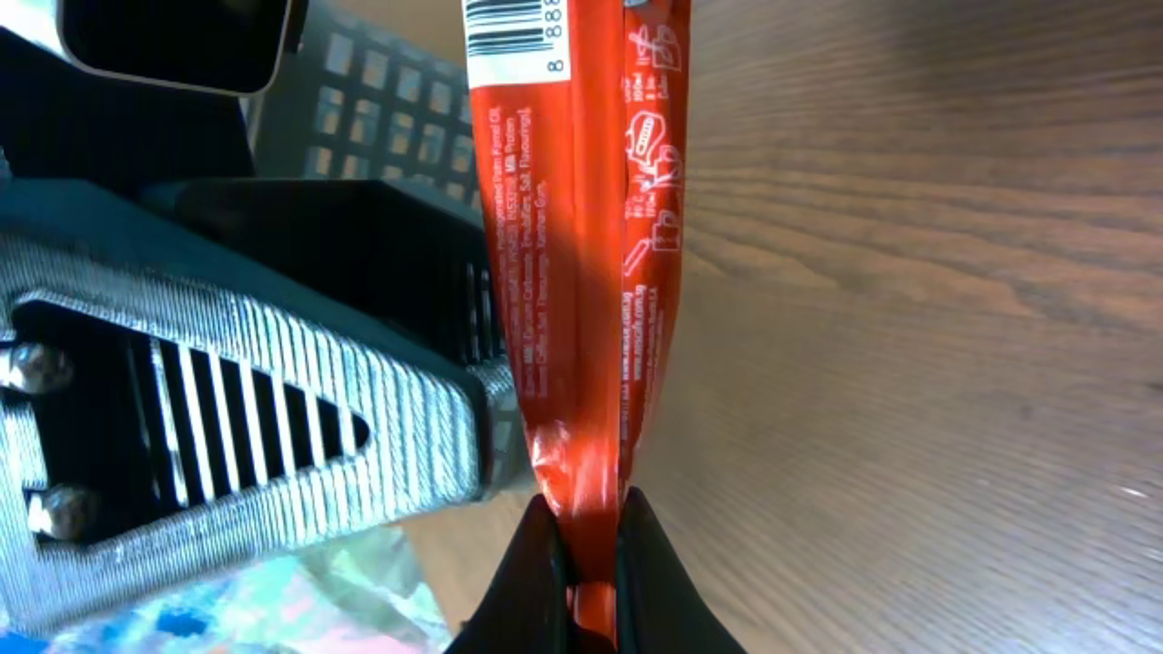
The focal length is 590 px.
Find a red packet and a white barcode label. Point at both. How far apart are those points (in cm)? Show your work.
Red packet: at (578, 62), depth ~ 7.7 cm
White barcode label: at (527, 60), depth ~ 7.7 cm
Difference across the image ~ 0.7 cm
Depth difference = 7.7 - 7.7 = 0.0 cm
Distance = sqrt(difference across the image**2 + depth difference**2) = sqrt(0.7**2 + 0.0**2) = 0.7 cm
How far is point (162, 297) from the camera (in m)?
0.070
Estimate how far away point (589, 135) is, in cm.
7.8
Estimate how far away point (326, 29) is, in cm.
36.7
